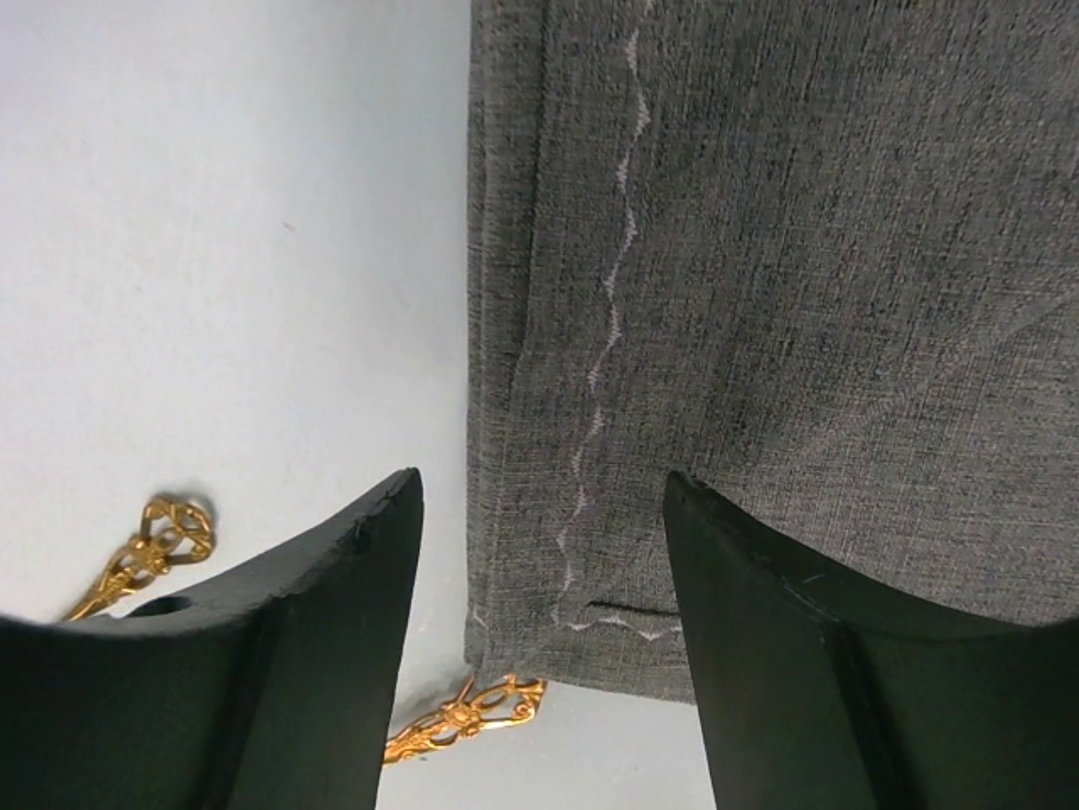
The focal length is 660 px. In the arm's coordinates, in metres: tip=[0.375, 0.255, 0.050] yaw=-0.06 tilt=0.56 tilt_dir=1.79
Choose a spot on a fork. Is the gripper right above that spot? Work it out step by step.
Fork: at (461, 718)
Going straight down, the gripper lands at: (551, 434)
Offset right in the image ~ -0.033 m
Offset up in the image ~ -0.113 m
Image right, in the arm's axes = (cos(yaw), sin(yaw)) = (cos(-0.06), sin(-0.06)) = (0.998, -0.060)
Image up, in the arm's axes = (-sin(yaw), cos(yaw)) = (0.060, 0.998)
Move = offset right * image right + offset up * image up = -0.033 * (0.998, -0.060) + (-0.113) * (0.060, 0.998) = (-0.040, -0.111) m
New position = tip + move = (0.375, 0.255) + (-0.040, -0.111) = (0.335, 0.144) m
Length of the move = sqrt((-0.040)**2 + (-0.111)**2) = 0.118 m
Lined up (within 0.02 m)? 0.118 >= 0.02, so no
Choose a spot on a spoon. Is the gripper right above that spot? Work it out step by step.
Spoon: at (149, 550)
Going straight down, the gripper lands at: (551, 434)
Offset right in the image ~ -0.138 m
Offset up in the image ~ -0.056 m
Image right, in the arm's axes = (cos(yaw), sin(yaw)) = (cos(-0.06), sin(-0.06)) = (0.998, -0.060)
Image up, in the arm's axes = (-sin(yaw), cos(yaw)) = (0.060, 0.998)
Move = offset right * image right + offset up * image up = -0.138 * (0.998, -0.060) + (-0.056) * (0.060, 0.998) = (-0.141, -0.048) m
New position = tip + move = (0.375, 0.255) + (-0.141, -0.048) = (0.234, 0.207) m
Length of the move = sqrt((-0.141)**2 + (-0.048)**2) = 0.149 m
Lined up (within 0.02 m)? 0.149 >= 0.02, so no
